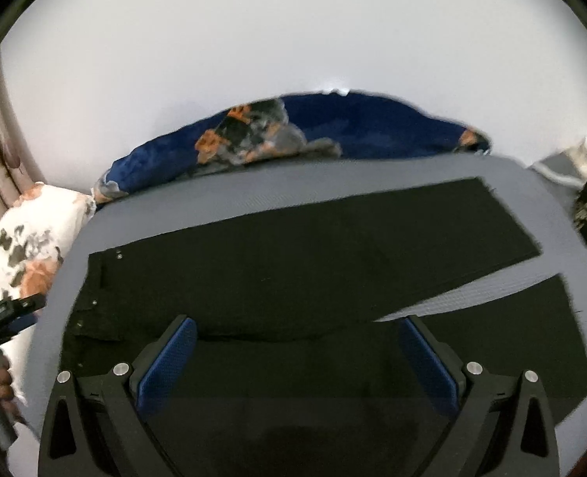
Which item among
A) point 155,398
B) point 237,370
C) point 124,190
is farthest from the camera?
point 124,190

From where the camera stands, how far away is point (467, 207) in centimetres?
29.7

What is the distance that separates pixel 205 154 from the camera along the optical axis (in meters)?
0.44

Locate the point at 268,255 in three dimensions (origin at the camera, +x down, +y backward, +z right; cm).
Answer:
(2.1, -29.7, -3.0)

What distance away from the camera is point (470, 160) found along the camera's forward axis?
0.38 meters

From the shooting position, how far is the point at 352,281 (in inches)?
9.92

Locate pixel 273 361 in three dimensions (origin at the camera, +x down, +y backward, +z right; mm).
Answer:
(117, -207, -20)

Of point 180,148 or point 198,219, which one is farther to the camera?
point 180,148

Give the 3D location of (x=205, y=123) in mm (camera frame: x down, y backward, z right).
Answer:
(-232, -424, -177)

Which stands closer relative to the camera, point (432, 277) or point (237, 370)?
point (237, 370)

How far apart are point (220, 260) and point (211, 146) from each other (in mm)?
256

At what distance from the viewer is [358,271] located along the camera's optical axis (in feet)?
0.85

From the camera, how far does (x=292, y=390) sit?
18.5 centimetres

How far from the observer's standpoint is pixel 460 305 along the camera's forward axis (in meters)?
0.21

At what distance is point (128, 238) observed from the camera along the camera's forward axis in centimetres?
39.0

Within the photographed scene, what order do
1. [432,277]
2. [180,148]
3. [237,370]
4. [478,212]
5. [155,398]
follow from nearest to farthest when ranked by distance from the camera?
[155,398] < [237,370] < [432,277] < [478,212] < [180,148]

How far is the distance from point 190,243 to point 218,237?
0.153ft

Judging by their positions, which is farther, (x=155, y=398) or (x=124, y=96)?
(x=124, y=96)

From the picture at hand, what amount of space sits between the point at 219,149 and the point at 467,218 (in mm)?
449

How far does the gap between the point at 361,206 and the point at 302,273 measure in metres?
0.14

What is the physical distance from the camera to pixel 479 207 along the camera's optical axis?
293 mm

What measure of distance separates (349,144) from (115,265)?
1.524 ft

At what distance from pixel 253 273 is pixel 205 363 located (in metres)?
0.12
